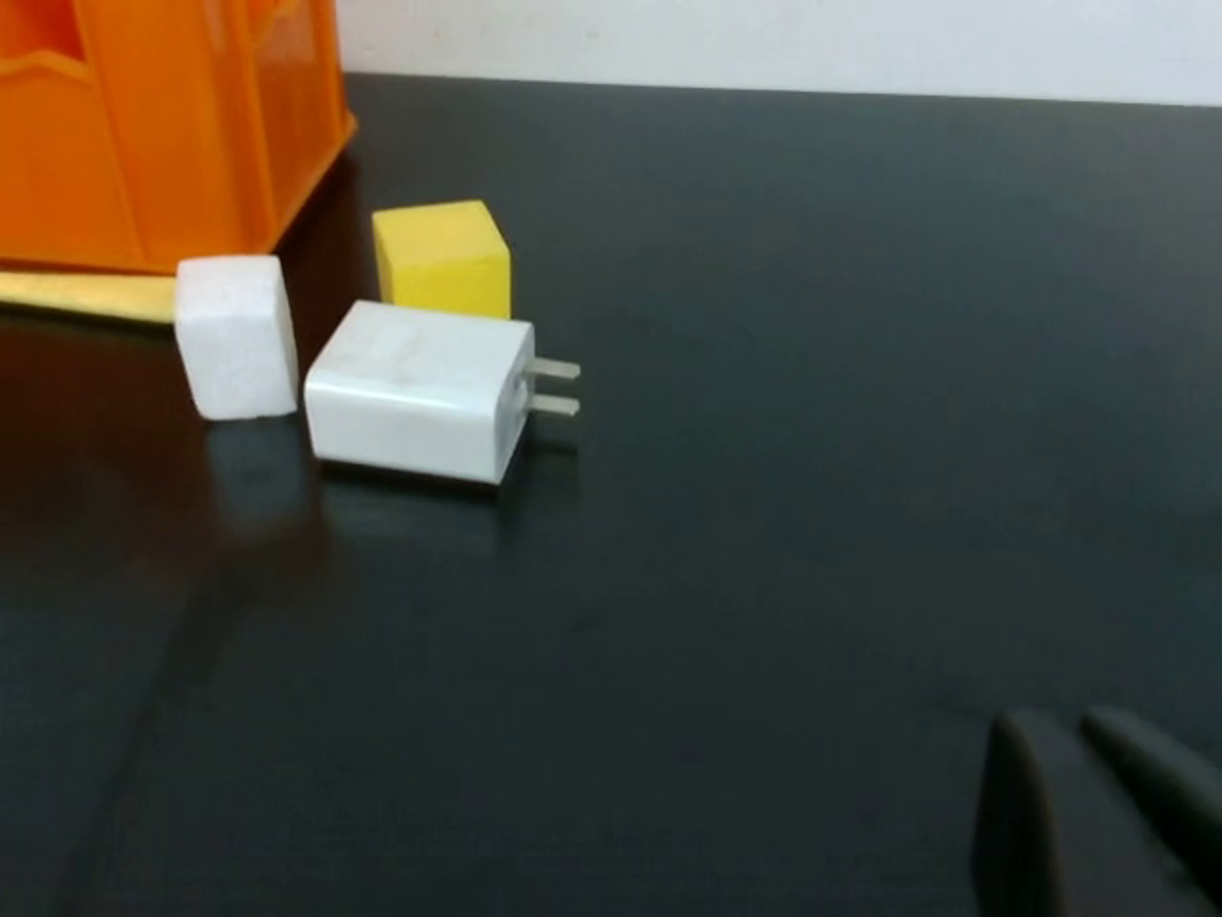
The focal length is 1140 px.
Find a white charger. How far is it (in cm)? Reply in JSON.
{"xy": [413, 390], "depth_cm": 30.2}
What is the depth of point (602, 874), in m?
0.232
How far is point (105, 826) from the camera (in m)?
0.231
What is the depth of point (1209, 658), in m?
0.288
